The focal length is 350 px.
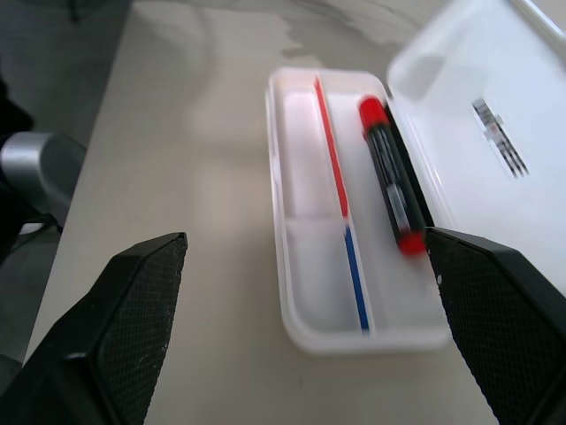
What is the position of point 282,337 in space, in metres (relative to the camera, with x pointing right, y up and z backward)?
(0.002, -0.061, -0.171)

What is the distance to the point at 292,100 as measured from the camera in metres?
0.281

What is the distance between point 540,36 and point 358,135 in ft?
0.388

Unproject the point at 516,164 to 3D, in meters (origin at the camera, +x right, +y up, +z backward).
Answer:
(0.121, 0.025, -0.175)

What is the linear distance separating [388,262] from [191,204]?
0.124m

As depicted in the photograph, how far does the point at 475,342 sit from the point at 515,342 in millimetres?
13

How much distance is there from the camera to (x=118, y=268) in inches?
2.77

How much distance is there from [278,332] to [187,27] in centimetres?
29.4

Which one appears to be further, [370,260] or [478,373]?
[370,260]

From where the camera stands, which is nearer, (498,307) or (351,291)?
(498,307)

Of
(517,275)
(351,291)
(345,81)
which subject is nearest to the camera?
(517,275)

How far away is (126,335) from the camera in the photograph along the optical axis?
0.063m

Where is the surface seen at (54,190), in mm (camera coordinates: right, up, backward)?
(-229, 22, -354)

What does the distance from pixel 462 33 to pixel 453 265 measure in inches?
7.84

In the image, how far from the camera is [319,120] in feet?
0.884

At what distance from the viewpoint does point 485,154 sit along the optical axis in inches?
7.57

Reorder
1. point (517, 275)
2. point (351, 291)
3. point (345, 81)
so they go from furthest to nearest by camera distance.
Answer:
point (345, 81)
point (351, 291)
point (517, 275)

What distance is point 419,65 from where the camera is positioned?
0.244 m

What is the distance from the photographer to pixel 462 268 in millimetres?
83

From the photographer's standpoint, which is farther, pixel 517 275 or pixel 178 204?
pixel 178 204

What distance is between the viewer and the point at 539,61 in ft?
0.564

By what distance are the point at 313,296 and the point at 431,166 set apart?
114 millimetres

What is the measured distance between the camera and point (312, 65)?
0.312m
